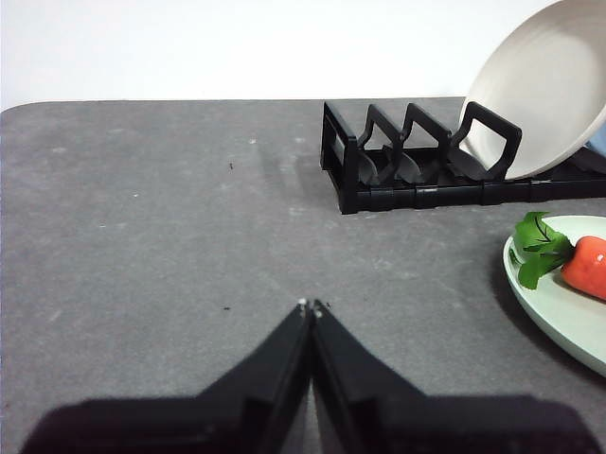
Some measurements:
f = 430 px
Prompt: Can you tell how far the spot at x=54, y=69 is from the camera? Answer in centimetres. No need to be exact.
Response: The spot at x=54, y=69 sits about 67 cm away.

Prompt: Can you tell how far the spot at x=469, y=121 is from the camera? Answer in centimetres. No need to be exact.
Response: The spot at x=469, y=121 sits about 50 cm away.

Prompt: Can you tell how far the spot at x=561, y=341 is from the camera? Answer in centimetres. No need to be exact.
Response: The spot at x=561, y=341 sits about 27 cm away.

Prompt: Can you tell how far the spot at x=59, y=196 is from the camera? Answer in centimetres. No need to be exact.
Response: The spot at x=59, y=196 sits about 43 cm away.

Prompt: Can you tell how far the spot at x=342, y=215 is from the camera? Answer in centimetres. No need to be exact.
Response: The spot at x=342, y=215 sits about 42 cm away.

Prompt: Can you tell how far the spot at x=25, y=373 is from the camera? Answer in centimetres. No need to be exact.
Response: The spot at x=25, y=373 sits about 25 cm away.

